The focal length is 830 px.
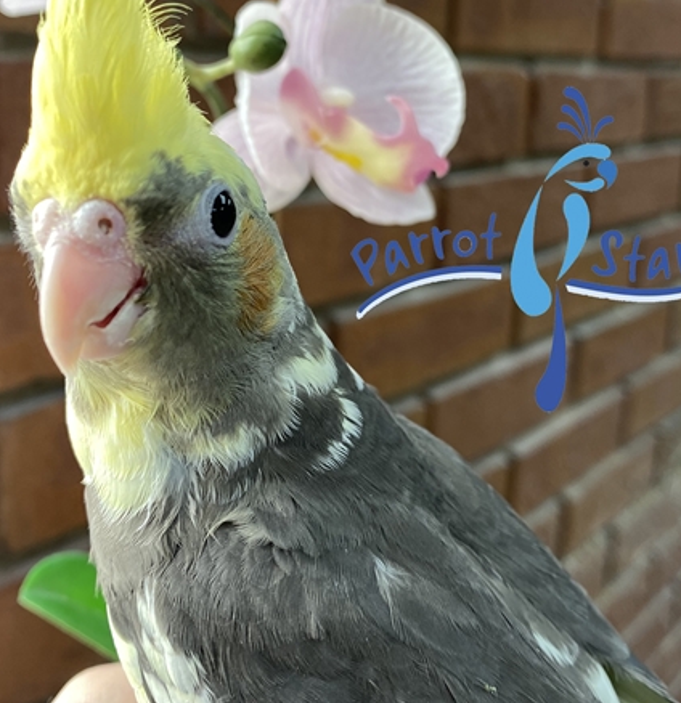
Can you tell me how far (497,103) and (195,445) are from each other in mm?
444

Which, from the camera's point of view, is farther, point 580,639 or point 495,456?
point 495,456

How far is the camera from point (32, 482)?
0.50 meters

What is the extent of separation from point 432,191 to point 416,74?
0.80 ft

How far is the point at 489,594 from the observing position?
38 cm

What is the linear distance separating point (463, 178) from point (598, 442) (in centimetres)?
39

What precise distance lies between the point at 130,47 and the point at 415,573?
0.24 m

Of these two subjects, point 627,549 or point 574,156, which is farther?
point 627,549

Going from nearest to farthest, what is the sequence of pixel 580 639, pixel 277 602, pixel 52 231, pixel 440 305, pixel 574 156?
pixel 52 231
pixel 277 602
pixel 580 639
pixel 574 156
pixel 440 305

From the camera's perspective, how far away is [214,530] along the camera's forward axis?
351 millimetres

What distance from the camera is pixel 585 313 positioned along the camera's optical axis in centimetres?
84

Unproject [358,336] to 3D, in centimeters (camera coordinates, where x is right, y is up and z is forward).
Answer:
(1, 1, 63)

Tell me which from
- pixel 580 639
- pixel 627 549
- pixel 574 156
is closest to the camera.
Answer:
pixel 580 639

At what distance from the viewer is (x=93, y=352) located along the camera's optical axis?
287 millimetres

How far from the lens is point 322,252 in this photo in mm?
588

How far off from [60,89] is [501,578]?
11.6 inches

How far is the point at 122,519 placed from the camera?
366 mm

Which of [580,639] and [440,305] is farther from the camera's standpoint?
[440,305]

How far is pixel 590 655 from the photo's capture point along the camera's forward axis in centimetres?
43

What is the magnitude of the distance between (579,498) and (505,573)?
0.52 m

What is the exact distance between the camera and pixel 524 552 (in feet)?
1.47

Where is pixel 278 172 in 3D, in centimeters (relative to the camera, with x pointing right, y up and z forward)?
(-3, 8, 35)

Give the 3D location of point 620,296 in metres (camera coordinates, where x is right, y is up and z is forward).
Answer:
(0.15, 0.03, 0.45)
